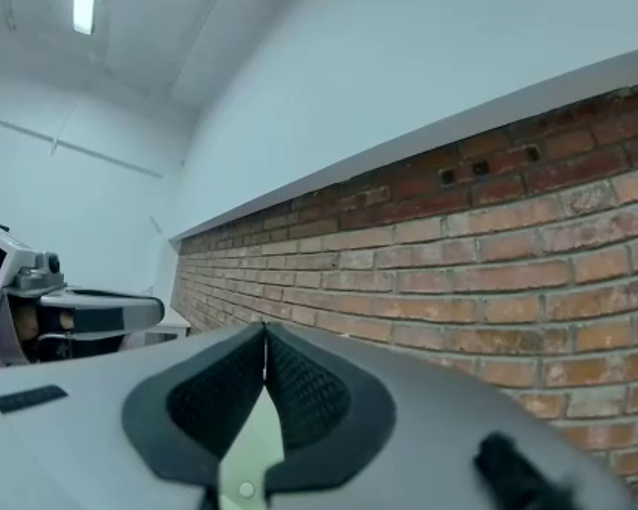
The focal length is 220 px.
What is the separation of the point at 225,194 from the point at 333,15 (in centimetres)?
100.6

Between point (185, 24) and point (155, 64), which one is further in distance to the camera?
point (155, 64)

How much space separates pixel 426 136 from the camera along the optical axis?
1.445ft

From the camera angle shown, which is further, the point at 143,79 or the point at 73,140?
the point at 143,79

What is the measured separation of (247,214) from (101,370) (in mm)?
1167

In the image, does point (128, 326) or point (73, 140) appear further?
point (73, 140)

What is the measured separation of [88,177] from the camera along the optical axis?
55.28 inches

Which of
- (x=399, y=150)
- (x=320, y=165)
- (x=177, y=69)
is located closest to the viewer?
(x=399, y=150)

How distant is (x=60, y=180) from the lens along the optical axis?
1.187 m

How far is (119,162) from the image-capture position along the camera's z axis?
64.28 inches

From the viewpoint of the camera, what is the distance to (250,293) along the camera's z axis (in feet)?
3.253

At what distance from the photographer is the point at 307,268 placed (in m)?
0.781

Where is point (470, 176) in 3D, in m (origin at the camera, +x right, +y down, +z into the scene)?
(0.354, -0.163, 0.468)

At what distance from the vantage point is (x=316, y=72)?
68.5 centimetres

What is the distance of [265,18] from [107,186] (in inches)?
88.73

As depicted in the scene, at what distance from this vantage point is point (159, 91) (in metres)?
1.858

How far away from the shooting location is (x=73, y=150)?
1.247 m

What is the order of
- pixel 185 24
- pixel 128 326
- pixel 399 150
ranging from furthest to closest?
pixel 185 24 > pixel 399 150 > pixel 128 326

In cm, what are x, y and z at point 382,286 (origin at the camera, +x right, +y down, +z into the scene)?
(16.3, 8.0, 58.7)

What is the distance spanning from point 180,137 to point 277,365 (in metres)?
3.014

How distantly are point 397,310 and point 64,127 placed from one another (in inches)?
123.18

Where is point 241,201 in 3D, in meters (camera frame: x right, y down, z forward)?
(-0.329, -0.227, 0.904)

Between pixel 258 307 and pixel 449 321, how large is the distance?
711mm
